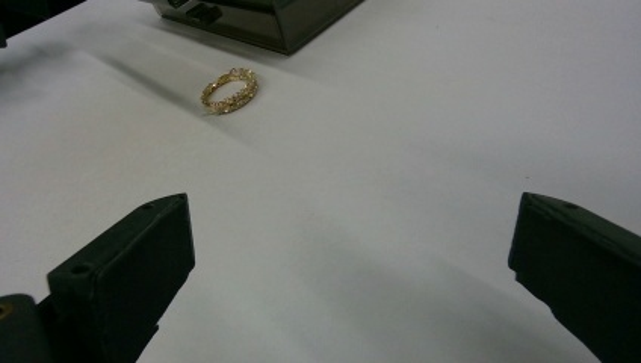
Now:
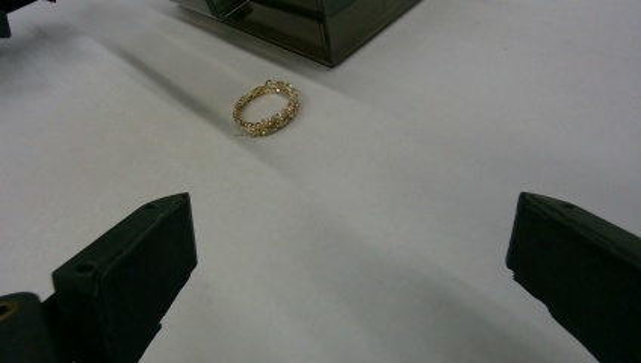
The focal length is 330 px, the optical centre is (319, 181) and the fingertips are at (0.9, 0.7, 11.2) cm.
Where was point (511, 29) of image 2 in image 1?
[446, 12]
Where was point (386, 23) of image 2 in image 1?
[336, 17]
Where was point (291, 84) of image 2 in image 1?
[251, 69]
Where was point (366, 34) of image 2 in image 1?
[318, 25]
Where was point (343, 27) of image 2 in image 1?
[296, 20]
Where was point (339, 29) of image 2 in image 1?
[292, 21]
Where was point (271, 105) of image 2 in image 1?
[234, 88]
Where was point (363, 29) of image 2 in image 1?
[315, 21]
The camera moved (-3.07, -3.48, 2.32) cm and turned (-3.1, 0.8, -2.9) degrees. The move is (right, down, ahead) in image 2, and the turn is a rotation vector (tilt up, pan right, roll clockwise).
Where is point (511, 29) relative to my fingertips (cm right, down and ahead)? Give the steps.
In image 1: (446, 12)
Lens distortion: small
Corrected for the turn = (446, 12) rotated by (3.1, -0.8, 2.9) degrees = (453, -3)
Parallax in x = 453 - 511 = -58 px
Pixels from centre = 453 - 319 = 134 px
Depth = (focal length * move right - pixels from centre * move ahead) / parallax = (330 * (-3.07) - 134 * 2.32) / (-58) = (-1013.1 - 310.88) / (-58) = -1323.98 / (-58) = 22.8 cm
Right of the camera ≈ 13.4 cm
Down from the camera ≈ -10.6 cm
From the fingertips = (right, down, depth) - fingertips = (13.4, -10.6, 22.8) - (0.9, 0.7, 11.2) = (12.5, -11.3, 11.6) cm
Would the fingertips close on that exact spot? no
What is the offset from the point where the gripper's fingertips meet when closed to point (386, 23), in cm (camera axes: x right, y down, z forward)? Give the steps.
In image 1: (336, 17)
Lens distortion: small
Corrected for the turn = (336, 17) rotated by (3.1, -0.8, 2.9) degrees = (341, -5)
Parallax in x = 341 - 386 = -45 px
Pixels from centre = 341 - 319 = 22 px
Depth = (focal length * move right - pixels from centre * move ahead) / parallax = (330 * (-3.07) - 22 * 2.32) / (-45) = (-1013.1 - 51.04) / (-45) = -1064.14 / (-45) = 23.6 cm
Right of the camera = (x - centre x) * depth / focal length = (386 - 319) * 23.6 / 330 = 4.8 cm
Down from the camera = (y - centre y) * depth / focal length = (23 - 181) * 23.6 / 330 = -11.3 cm
From the fingertips = (right, down, depth) - fingertips = (4.8, -11.3, 23.6) - (0.9, 0.7, 11.2) = (3.9, -12.0, 12.4) cm
Would the fingertips close on that exact spot? no
